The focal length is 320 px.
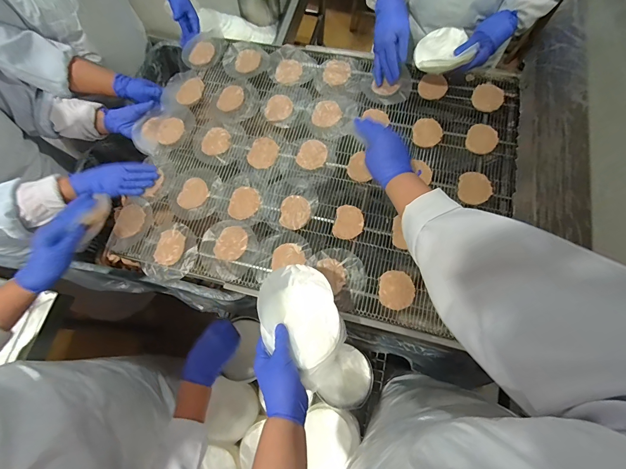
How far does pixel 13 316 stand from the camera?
0.596 metres

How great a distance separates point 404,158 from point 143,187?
54.8 cm

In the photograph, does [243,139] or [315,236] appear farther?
[243,139]

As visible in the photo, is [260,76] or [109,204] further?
[260,76]

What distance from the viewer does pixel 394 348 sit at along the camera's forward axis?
2.431 feet

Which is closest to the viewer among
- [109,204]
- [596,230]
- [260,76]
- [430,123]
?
[596,230]

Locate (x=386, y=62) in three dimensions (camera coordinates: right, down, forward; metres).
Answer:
(0.164, -0.384, 0.722)

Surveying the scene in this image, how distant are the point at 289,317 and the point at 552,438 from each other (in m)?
0.366

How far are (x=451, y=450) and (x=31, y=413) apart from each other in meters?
0.528

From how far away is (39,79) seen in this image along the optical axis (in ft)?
2.391

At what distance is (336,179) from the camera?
69.0 centimetres

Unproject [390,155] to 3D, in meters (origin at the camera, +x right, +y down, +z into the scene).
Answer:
(0.131, -0.134, 0.550)

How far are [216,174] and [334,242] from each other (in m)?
0.297

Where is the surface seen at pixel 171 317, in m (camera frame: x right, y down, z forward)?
(-0.638, 0.376, 1.466)

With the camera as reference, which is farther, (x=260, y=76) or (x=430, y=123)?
(x=260, y=76)

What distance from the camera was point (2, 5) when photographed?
0.672 metres

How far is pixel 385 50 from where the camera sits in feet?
2.336

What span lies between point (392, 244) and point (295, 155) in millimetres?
284

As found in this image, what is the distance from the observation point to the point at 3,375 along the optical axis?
507mm

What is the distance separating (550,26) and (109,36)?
1004mm

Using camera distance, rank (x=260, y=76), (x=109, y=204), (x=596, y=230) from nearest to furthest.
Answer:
(x=596, y=230)
(x=109, y=204)
(x=260, y=76)

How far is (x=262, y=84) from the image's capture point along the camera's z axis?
2.554ft

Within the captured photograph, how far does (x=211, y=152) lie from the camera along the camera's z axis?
73.2cm
